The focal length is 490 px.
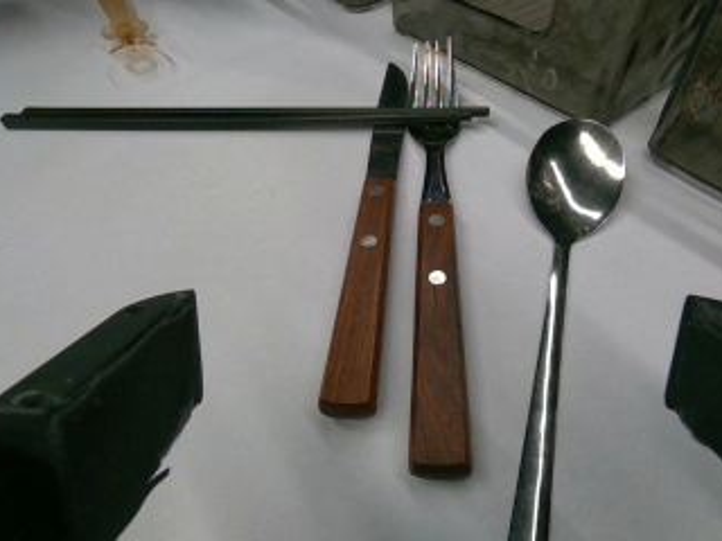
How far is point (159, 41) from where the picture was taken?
31.6 cm

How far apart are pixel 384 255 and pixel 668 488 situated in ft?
0.339

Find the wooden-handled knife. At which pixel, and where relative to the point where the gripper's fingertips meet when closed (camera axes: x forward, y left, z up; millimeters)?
(364, 291), offset (45, 13, 0)

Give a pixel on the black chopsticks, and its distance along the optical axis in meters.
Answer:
(233, 116), 0.241 meters

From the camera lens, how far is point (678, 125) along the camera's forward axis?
0.593ft

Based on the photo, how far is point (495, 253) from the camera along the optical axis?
6.85 inches

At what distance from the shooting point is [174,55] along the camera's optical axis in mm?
300

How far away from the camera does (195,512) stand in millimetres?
130

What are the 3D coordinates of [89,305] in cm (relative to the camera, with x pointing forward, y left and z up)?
(18.0, 9.7, -1.3)

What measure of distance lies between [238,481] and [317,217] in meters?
0.101

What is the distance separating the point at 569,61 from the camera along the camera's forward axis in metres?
0.205

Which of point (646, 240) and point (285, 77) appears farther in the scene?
point (285, 77)

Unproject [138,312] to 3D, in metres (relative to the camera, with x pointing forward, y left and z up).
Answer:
(0.078, 0.035, -0.007)

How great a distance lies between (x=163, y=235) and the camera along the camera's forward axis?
0.199 metres

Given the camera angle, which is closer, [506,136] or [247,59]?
[506,136]

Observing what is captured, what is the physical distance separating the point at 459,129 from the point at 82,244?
0.165m

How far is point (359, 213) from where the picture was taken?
0.182 metres

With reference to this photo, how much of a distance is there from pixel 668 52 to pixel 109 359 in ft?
0.798
